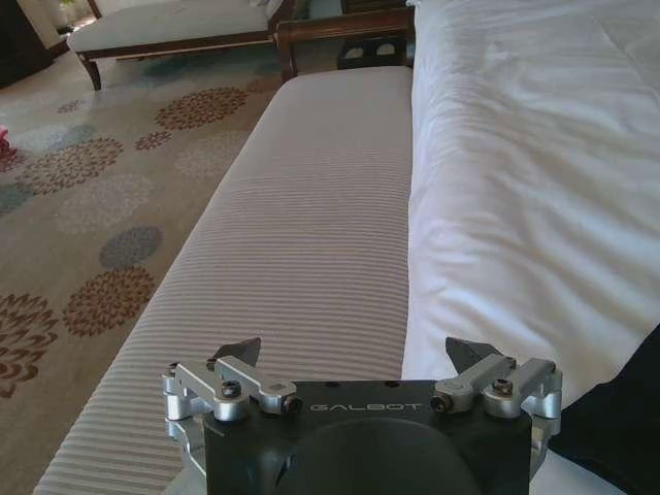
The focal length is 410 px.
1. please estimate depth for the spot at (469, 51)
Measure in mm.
The camera is 850 millimetres from the spot at (469, 51).
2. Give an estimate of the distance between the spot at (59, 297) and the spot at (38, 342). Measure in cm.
About 19.4 centimetres, straight-line.
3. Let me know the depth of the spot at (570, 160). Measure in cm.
Roughly 51.9 centimetres from the viewpoint.
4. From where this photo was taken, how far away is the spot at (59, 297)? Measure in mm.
The depth is 1408 millimetres.
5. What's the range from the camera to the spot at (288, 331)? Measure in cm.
Close to 60.0 centimetres.
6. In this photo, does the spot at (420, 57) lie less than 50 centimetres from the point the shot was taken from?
No
